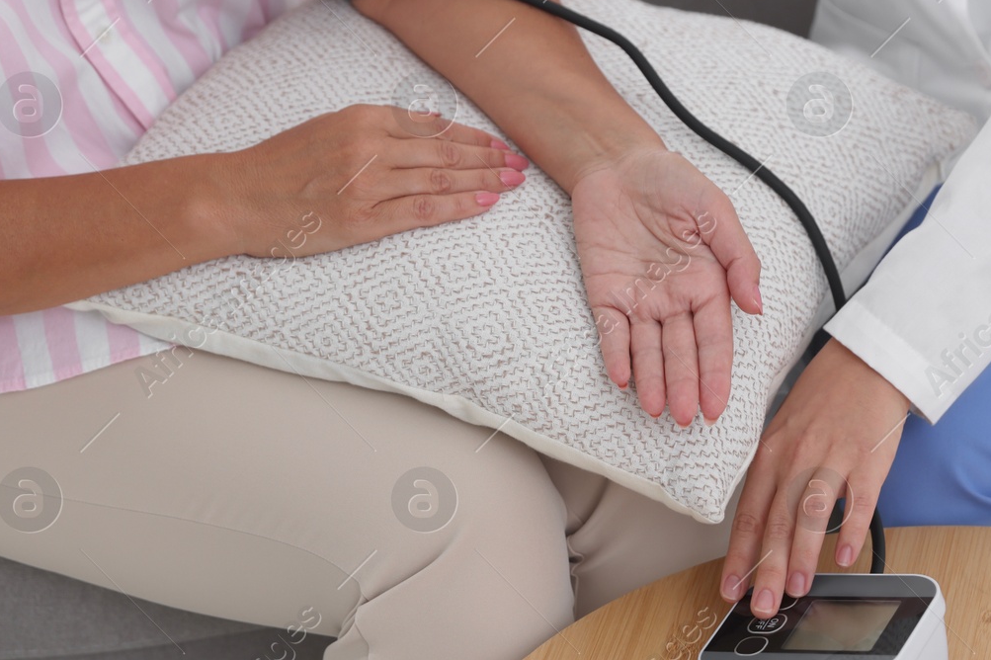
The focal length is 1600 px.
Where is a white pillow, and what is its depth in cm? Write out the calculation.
Pixel: (524, 255)
Edge pixels: (81, 305), (972, 134)
Span in the image = sqrt((972 - 81)^2 + (305 - 134)^2) = 907 px
Real span ≈ 50.0 cm
Distance = focal length * real span / span in the image = 1600 * 50.0 / 907 = 88.2 cm
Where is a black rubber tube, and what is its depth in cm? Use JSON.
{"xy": [680, 113], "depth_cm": 93.9}
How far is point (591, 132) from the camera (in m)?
0.929
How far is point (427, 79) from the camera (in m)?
0.974
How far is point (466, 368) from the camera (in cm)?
84.0
